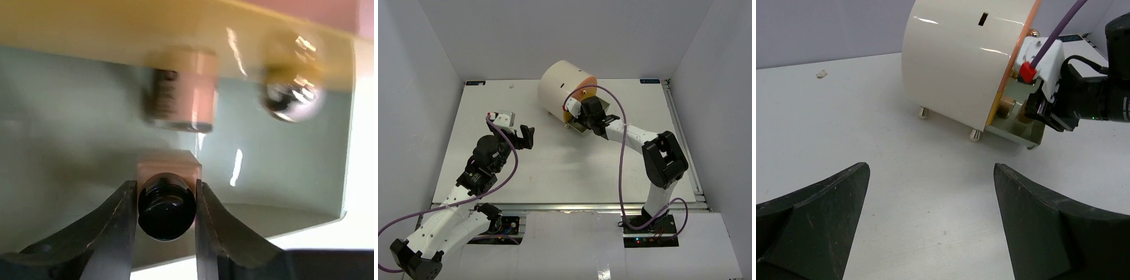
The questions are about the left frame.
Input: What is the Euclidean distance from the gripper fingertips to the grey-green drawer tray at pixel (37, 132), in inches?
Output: 4 inches
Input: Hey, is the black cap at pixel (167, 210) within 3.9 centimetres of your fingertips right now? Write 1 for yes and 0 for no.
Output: 1
